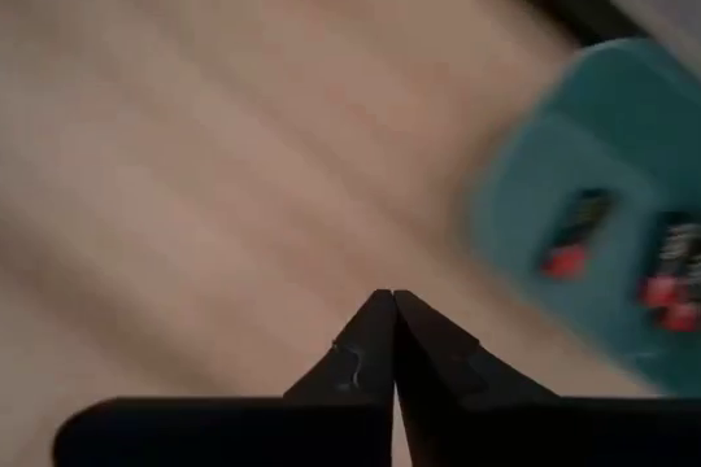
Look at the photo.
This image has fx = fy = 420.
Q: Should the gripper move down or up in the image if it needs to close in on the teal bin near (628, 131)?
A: Up
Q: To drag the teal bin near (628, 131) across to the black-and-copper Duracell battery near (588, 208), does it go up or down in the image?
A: Down
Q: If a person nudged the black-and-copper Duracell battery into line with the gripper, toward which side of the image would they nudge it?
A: Left
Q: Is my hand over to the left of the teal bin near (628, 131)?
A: Yes
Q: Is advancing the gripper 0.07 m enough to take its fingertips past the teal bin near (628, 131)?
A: No
